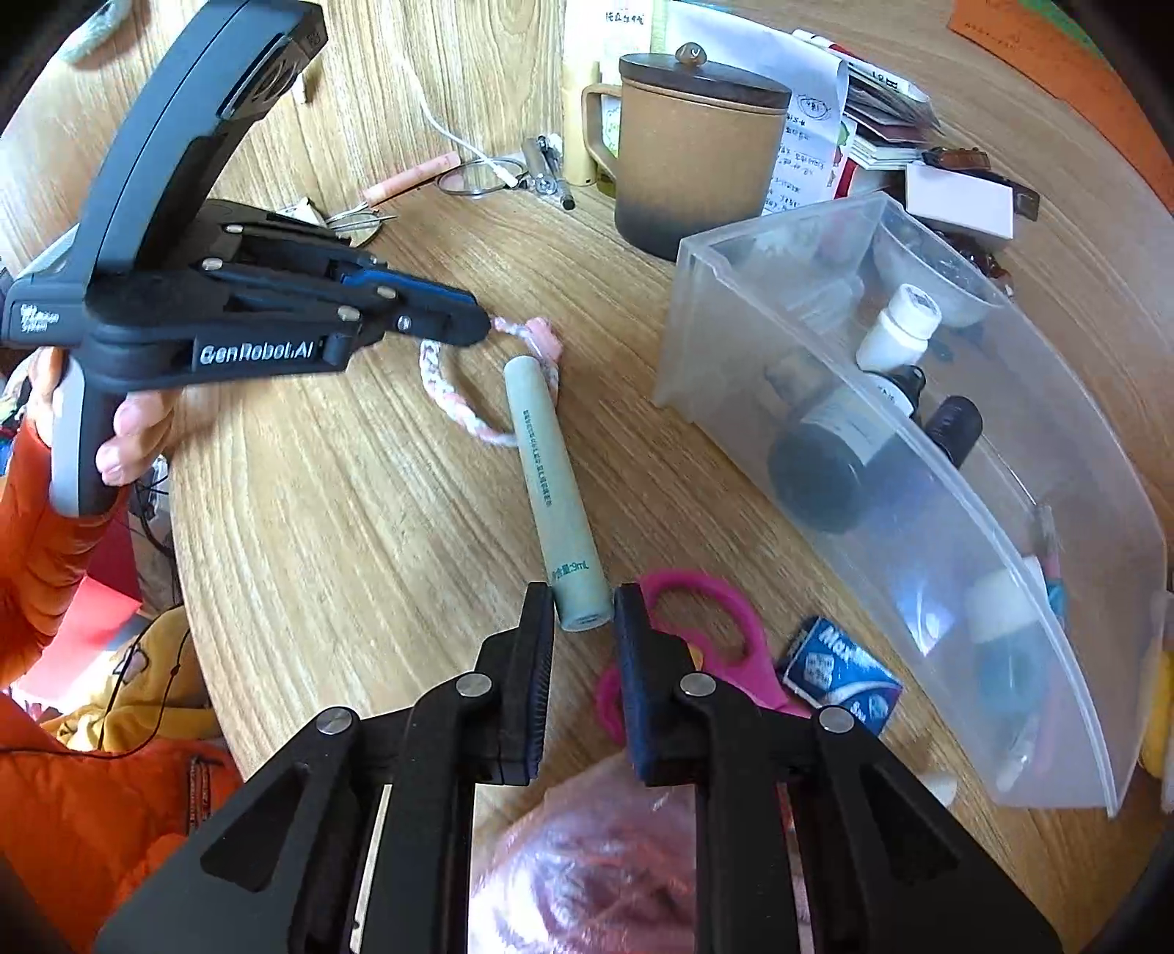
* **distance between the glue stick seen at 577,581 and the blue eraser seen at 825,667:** 8.9cm.
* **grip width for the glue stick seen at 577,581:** 1.5cm.
